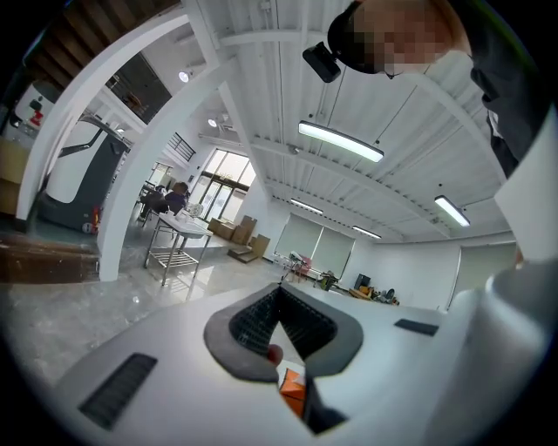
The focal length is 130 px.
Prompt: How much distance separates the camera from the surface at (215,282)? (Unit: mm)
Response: About 1975 millimetres

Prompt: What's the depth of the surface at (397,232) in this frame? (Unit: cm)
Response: About 364.2 centimetres

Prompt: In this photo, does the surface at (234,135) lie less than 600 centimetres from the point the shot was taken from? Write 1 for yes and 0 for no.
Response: 1

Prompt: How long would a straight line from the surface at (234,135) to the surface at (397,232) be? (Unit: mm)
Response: About 6953 millimetres

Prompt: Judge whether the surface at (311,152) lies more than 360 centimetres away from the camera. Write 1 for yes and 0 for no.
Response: 0

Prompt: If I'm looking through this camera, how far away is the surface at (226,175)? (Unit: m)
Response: About 4.958 metres

